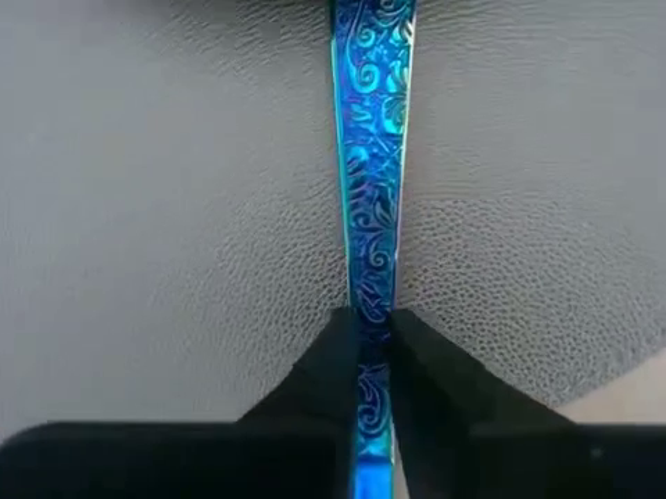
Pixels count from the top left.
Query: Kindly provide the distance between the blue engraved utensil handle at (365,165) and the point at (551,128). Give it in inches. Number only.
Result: 1.6
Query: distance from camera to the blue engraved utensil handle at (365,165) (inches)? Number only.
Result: 3.8
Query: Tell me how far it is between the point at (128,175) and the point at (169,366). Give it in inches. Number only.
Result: 1.8
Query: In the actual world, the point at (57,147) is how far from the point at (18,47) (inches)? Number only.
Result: 0.9
